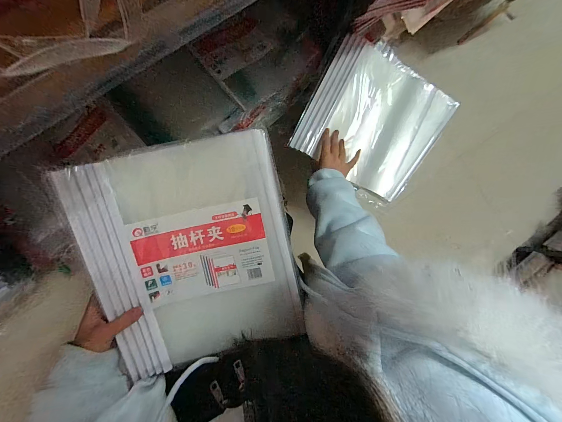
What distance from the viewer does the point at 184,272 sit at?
0.36 meters

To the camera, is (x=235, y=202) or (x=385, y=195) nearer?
(x=235, y=202)

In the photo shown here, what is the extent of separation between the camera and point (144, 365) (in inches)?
14.49

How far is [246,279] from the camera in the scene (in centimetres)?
37.1

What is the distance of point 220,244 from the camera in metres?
0.36

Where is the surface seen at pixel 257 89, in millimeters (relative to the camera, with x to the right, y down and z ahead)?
(-59, -308, 650)

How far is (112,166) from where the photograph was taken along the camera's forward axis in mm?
321

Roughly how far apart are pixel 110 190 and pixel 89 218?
0.142 ft

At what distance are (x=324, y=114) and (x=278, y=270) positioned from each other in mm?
388

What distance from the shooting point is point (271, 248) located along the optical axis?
0.37 m

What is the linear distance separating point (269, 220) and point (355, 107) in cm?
40.2

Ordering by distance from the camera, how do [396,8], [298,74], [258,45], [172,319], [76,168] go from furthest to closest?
[298,74] → [258,45] → [396,8] → [172,319] → [76,168]

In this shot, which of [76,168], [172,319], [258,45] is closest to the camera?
[76,168]

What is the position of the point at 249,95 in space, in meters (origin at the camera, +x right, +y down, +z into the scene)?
(-0.080, -0.289, 0.640)

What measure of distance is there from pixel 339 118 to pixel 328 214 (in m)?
0.26

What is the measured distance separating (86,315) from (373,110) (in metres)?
0.67

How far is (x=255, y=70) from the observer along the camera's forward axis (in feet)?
2.07

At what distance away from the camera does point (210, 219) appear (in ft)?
1.17

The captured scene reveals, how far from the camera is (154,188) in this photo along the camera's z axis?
0.34 meters

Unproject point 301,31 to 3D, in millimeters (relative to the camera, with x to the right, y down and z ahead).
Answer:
(51, -439, 625)

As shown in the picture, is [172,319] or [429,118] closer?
[172,319]

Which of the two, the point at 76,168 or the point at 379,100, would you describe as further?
the point at 379,100

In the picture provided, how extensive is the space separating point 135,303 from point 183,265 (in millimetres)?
80
